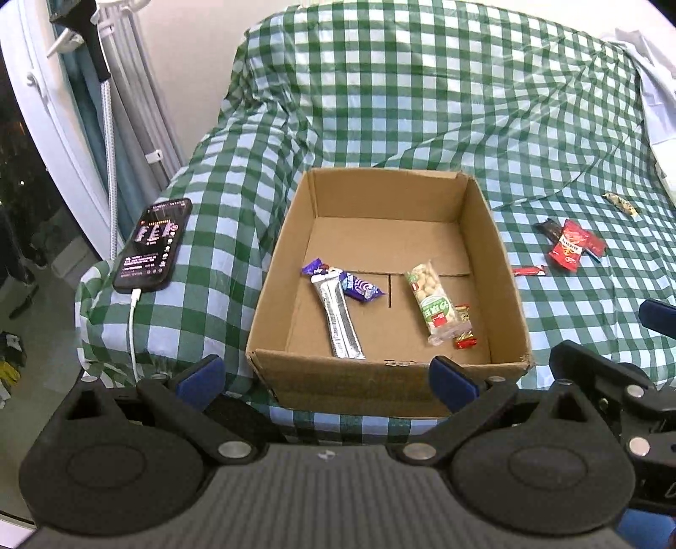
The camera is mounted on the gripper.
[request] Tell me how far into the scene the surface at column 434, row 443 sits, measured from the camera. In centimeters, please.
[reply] About 6.1 cm
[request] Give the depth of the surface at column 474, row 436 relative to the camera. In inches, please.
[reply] About 2.5 in
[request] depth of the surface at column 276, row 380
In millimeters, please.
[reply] About 316 mm
